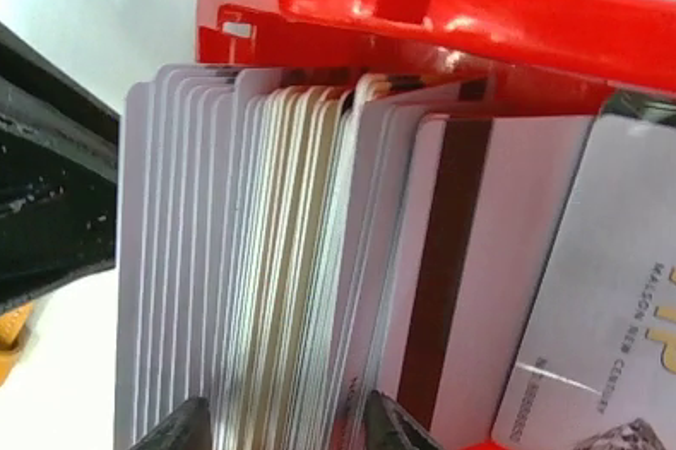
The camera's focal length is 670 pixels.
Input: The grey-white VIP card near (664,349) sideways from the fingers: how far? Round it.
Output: Right: 0.08 metres.
